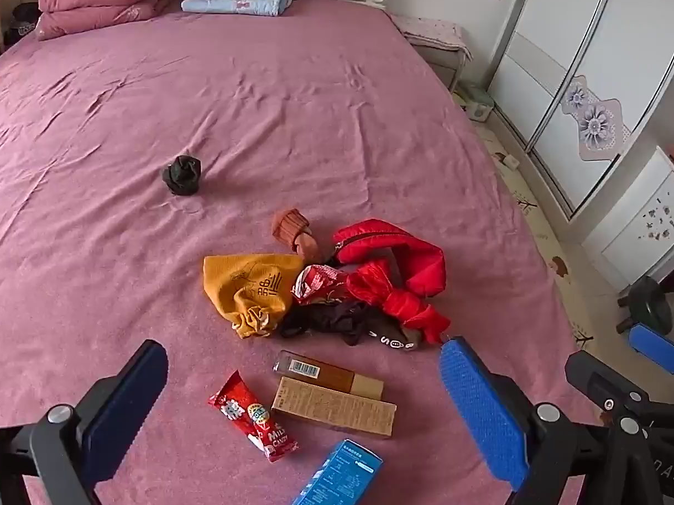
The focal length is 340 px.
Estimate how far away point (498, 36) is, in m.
1.68
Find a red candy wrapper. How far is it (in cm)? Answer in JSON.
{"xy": [233, 400], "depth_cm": 32.5}
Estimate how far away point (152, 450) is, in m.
0.29
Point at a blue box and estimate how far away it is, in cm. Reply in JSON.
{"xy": [337, 485], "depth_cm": 25.6}
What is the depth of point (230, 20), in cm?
111.7
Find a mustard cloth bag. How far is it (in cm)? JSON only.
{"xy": [248, 288], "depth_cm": 38.5}
